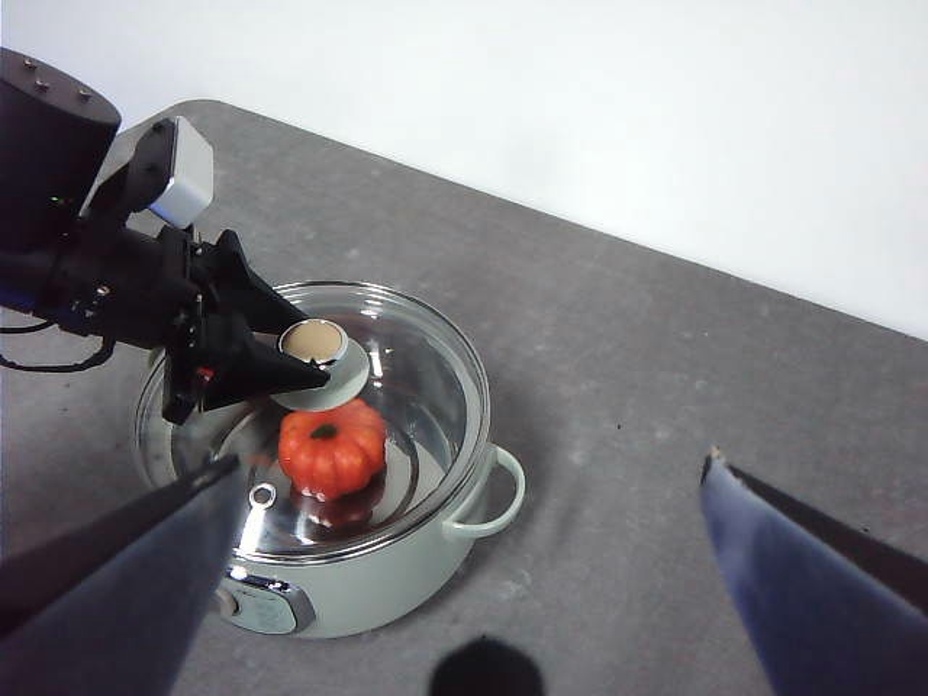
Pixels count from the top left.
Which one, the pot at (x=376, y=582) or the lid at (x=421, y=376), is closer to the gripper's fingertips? the pot
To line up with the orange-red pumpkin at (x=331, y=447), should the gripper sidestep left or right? left
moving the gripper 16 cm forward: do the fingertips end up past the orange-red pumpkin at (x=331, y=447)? no
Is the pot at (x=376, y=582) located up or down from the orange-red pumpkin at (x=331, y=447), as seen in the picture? down
